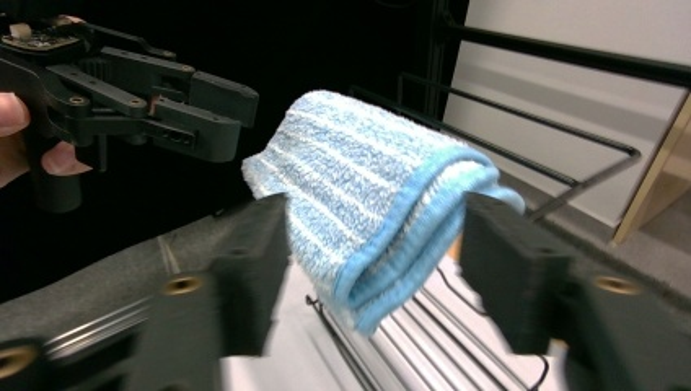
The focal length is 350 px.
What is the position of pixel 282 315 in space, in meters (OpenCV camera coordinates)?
(-0.073, 0.143, 0.423)

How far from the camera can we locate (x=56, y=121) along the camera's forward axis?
17.2cm

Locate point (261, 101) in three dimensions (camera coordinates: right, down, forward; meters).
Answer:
(-0.302, -0.347, 1.296)

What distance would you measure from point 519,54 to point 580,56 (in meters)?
0.493

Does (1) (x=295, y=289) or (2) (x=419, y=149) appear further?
(1) (x=295, y=289)

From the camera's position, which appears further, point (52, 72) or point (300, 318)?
point (300, 318)

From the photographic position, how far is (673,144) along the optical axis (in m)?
1.044

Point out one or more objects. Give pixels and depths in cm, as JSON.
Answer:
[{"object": "towel", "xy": [370, 196], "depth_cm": 14.5}]

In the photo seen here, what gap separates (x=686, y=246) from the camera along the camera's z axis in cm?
125.3

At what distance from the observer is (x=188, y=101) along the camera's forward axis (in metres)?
0.228

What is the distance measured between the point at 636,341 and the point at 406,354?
0.356 m

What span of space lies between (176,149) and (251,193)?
1381 mm

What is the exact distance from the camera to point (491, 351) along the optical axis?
14.63 inches

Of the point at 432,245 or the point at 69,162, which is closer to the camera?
the point at 432,245

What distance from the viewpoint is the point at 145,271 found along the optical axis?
1305mm

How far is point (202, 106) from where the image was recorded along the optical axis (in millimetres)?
227

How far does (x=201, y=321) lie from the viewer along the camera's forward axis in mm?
60

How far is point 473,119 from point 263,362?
148.9 centimetres
